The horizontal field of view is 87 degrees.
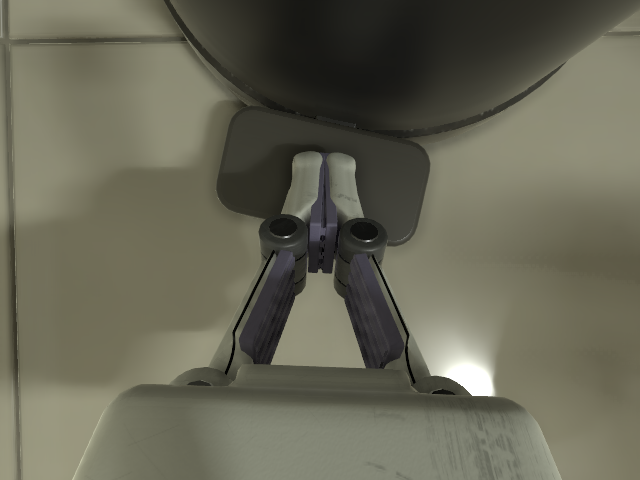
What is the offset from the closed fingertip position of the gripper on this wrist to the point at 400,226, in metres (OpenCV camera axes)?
(0.036, 0.011, 0.019)

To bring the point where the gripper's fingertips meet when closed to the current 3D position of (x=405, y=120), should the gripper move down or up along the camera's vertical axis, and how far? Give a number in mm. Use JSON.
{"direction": "up", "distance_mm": 36}

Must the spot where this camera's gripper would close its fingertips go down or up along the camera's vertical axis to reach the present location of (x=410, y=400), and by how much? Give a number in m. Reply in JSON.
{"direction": "down", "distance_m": 0.043}

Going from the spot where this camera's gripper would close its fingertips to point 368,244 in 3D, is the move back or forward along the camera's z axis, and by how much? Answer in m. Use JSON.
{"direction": "back", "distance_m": 0.037}

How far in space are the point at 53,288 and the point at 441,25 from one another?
22.3cm

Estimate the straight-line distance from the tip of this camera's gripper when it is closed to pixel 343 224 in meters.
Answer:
0.034

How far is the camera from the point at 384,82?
117 mm

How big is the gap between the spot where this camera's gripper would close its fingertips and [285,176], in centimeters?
2.7

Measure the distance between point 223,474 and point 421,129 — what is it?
0.161 meters

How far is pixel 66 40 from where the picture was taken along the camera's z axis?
19.2 cm

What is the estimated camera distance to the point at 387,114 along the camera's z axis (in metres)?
0.145

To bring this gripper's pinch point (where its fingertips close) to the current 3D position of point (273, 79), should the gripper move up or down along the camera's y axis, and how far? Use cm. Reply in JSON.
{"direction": "up", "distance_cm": 4.9}

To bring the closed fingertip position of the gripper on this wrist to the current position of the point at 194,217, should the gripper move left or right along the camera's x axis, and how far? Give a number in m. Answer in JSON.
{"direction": "left", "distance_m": 0.072}

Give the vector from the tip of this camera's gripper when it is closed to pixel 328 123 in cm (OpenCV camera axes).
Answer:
(0.3, -3.5, 1.8)

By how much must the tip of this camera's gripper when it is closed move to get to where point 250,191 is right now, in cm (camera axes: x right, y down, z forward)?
(-3.2, -0.5, 1.8)

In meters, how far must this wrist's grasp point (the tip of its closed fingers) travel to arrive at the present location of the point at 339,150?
0.030

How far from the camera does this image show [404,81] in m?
0.115

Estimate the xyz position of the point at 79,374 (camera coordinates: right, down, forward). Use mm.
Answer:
(-134, 75, 190)

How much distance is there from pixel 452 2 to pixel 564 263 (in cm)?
17.6

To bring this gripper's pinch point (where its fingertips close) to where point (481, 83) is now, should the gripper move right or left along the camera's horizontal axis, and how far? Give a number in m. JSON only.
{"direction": "right", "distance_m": 0.056}
